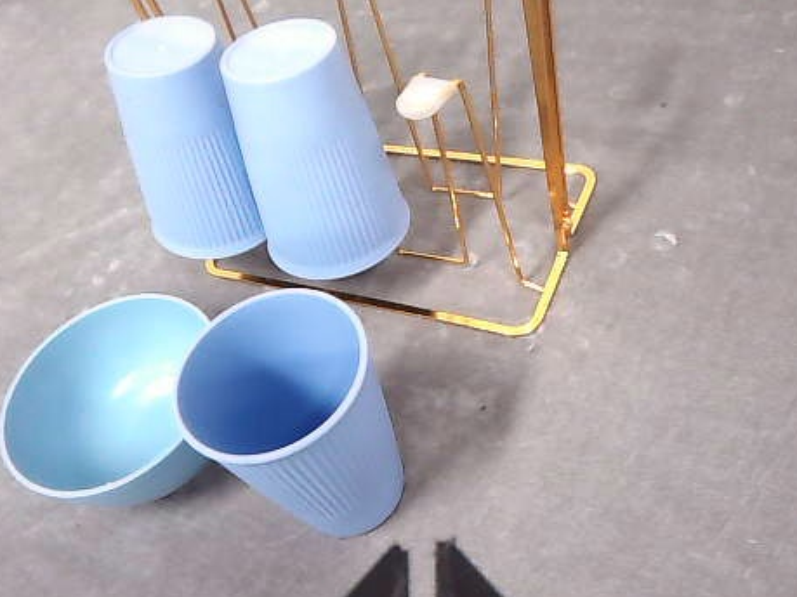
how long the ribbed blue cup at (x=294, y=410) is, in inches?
4.3 inches.
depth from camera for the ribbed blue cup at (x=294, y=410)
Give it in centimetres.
37.3 centimetres.
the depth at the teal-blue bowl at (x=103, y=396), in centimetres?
44.5 centimetres.
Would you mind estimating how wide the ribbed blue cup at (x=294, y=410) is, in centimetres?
7.6 centimetres.
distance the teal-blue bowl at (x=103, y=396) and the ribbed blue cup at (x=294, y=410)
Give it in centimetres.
14.0 centimetres.
